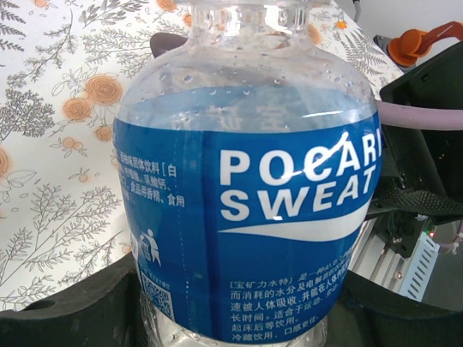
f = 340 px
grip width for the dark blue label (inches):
2
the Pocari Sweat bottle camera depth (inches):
2
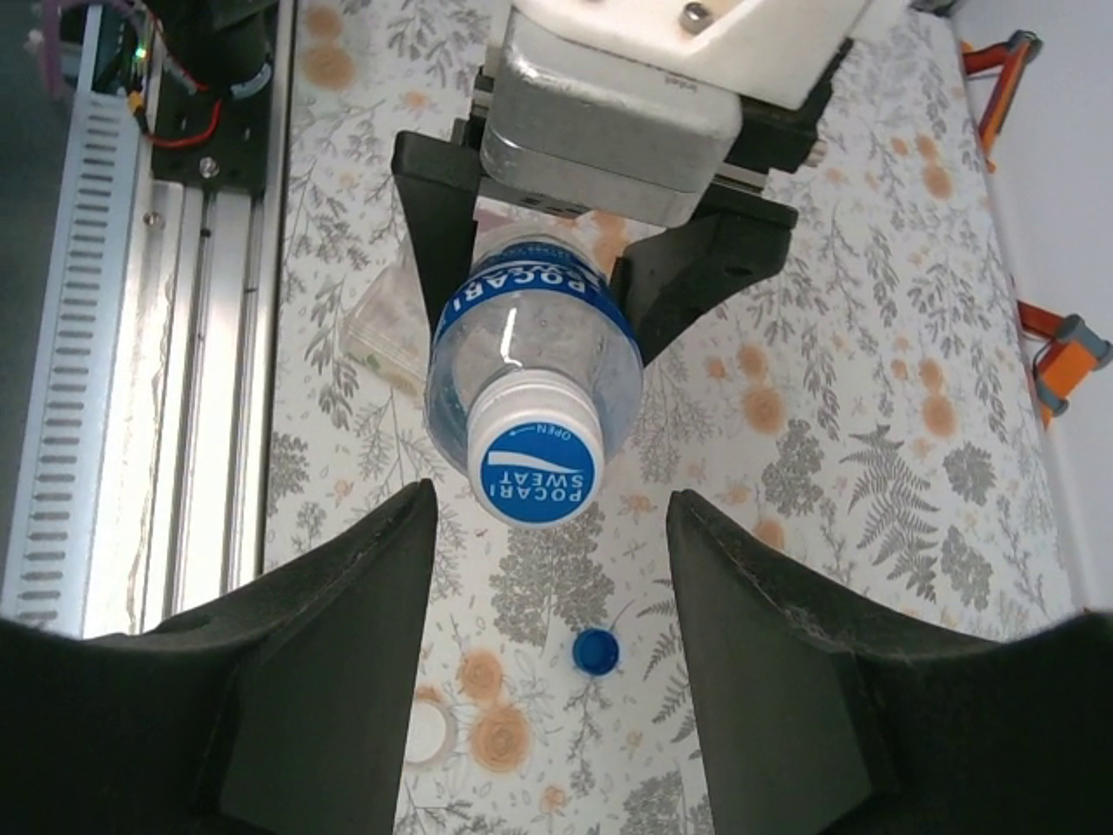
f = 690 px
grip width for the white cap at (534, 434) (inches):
1
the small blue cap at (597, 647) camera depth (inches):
19
